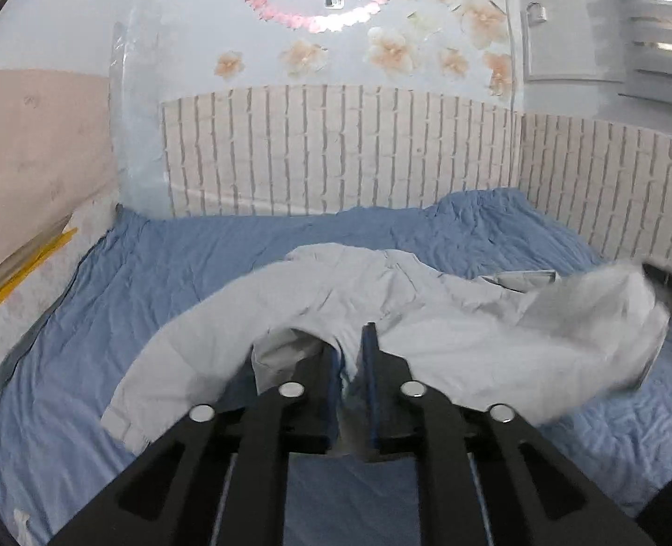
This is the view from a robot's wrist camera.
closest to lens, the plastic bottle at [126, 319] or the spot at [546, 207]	Not in frame
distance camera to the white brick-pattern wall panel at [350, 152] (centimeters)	128
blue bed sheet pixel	[163, 269]
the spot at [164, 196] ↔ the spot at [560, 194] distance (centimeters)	203
